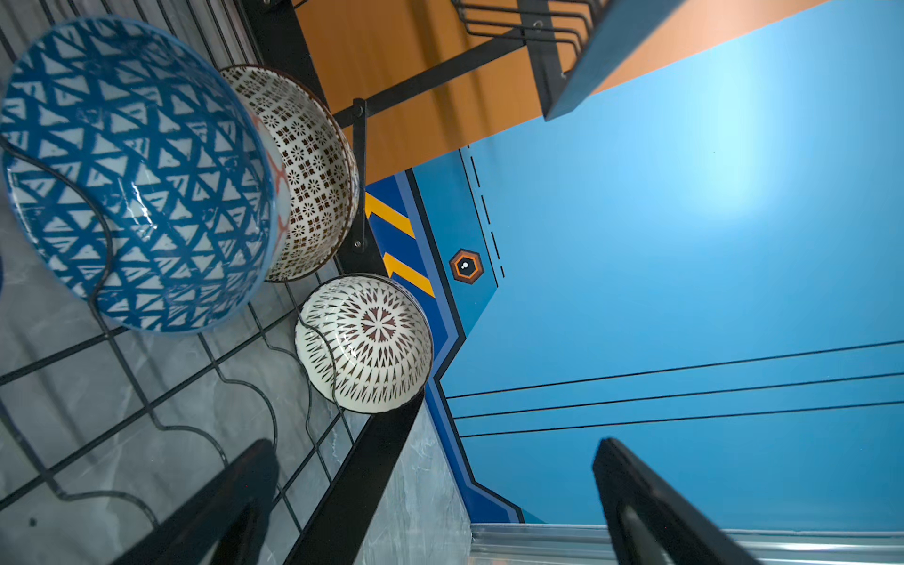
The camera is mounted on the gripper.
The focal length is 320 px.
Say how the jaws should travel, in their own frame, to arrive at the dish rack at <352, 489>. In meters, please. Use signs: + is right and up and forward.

(-0.070, -0.155, 0.085)

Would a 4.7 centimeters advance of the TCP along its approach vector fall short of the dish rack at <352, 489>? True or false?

true

